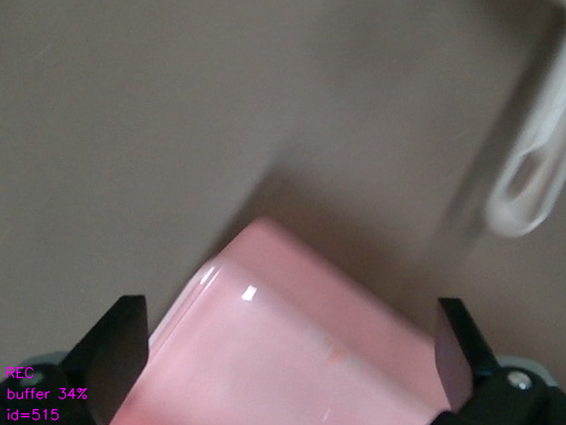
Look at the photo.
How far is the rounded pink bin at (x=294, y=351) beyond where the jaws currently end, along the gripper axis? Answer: 23.1 centimeters
